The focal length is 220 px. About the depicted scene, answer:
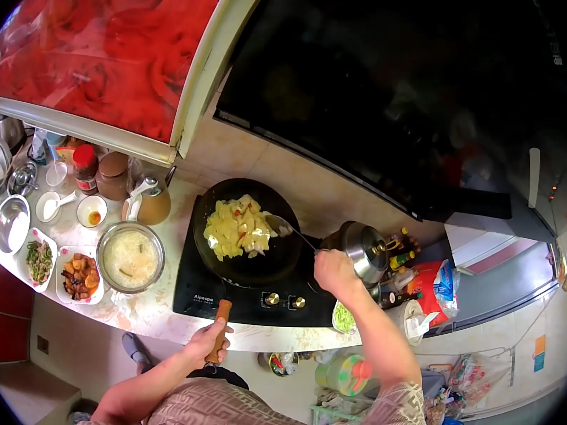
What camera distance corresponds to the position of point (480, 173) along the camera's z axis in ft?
2.254

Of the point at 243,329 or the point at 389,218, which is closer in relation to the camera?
the point at 243,329

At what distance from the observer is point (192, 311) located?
1.781 ft

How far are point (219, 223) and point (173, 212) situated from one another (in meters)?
0.191

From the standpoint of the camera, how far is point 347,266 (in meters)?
0.409

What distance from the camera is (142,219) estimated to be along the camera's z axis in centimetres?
57.0

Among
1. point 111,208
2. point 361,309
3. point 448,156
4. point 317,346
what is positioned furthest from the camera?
point 448,156

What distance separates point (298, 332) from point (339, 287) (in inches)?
16.62

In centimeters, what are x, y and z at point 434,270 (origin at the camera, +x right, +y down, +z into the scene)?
(69.1, 26.2, 79.5)

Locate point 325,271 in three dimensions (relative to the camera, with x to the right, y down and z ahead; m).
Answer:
(0.081, 0.114, 0.404)

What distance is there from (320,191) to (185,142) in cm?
65.4

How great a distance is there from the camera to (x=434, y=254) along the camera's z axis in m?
0.905

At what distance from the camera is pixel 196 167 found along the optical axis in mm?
706

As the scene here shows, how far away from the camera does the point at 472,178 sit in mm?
651

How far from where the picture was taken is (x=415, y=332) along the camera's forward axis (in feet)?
2.053

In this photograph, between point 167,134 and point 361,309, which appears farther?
point 361,309

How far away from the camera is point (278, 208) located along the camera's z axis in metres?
0.690

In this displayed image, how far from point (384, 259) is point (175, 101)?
73.4 centimetres

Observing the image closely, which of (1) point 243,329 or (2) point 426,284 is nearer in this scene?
(1) point 243,329

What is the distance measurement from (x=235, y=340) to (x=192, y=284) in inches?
8.58

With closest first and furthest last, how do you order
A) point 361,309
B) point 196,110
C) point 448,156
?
point 196,110 → point 361,309 → point 448,156

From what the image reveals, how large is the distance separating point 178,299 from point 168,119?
54.4 cm

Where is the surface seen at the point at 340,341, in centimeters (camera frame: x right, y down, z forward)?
(22.9, 50.9, 73.5)
